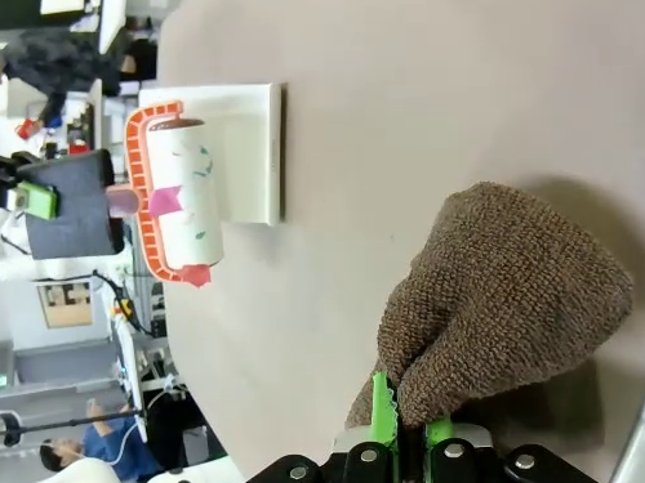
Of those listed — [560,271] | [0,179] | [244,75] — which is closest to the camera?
[560,271]

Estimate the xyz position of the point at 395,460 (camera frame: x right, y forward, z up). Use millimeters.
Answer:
(18, 107, -54)

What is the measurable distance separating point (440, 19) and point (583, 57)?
78 mm

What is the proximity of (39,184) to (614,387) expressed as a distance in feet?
1.229

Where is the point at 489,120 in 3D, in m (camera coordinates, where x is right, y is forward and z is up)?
(0.069, 0.183, 0.051)

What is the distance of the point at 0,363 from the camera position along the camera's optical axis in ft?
14.927

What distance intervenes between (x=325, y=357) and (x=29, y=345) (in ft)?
19.287

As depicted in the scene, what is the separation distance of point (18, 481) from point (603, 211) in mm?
4512

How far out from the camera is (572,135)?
0.151 meters

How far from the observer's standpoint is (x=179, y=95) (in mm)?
333

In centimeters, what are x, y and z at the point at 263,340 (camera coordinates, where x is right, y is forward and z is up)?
(-5.2, 41.0, -8.8)

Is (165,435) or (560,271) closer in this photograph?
(560,271)

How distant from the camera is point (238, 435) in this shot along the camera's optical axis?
20.43 inches

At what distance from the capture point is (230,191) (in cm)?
34.5

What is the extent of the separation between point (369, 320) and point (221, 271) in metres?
0.263

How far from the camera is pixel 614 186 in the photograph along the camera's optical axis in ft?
0.452

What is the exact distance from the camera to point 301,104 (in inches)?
12.31

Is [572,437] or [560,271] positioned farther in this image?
[572,437]

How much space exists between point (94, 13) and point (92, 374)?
3.803m

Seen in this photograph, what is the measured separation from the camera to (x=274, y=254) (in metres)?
0.373

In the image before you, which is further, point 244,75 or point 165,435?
point 165,435

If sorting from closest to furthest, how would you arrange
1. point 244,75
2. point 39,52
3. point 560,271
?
point 560,271 → point 244,75 → point 39,52

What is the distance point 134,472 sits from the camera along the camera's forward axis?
2.304m
